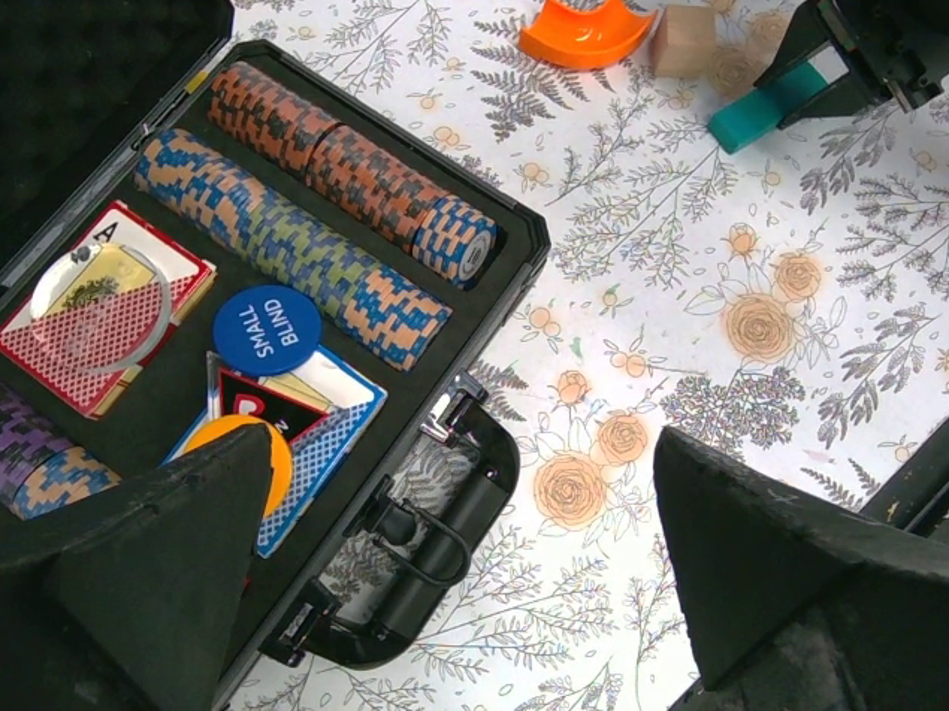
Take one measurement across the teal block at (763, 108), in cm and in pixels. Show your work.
True size ≈ 7.9 cm
Endpoints: (716, 139), (820, 73)
Apparent size = √((820 − 716)² + (139 − 73)²) = 123 px
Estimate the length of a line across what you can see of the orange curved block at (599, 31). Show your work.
True size ≈ 8.0 cm
Endpoints: (522, 31), (647, 31)
Apparent size = 647 − 522 = 125 px
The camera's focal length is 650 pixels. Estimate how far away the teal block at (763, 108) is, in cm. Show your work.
Depth = focal length × true size ÷ apparent size = 650 × 7.9 ÷ 123 = 41.7 cm
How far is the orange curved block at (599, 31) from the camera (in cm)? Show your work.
Depth = focal length × true size ÷ apparent size = 650 × 8.0 ÷ 125 = 41.6 cm
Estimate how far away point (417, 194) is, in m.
0.314
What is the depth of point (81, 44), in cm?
30.6
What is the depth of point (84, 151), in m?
0.328
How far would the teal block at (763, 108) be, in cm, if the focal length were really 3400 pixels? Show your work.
Depth = focal length × true size ÷ apparent size = 3400 × 7.9 ÷ 123 = 218.4 cm
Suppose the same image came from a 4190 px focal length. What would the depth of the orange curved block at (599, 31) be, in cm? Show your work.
Depth = focal length × true size ÷ apparent size = 4190 × 8.0 ÷ 125 = 268.2 cm
